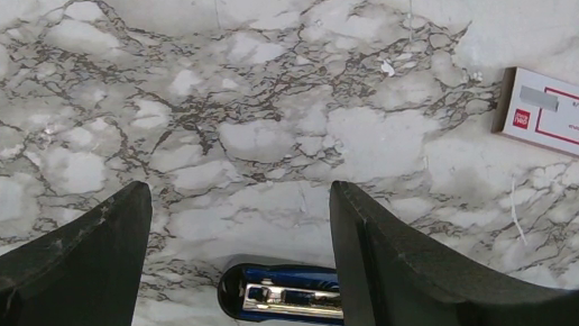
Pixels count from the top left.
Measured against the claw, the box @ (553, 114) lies right.
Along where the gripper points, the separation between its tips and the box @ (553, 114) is 0.102 m.
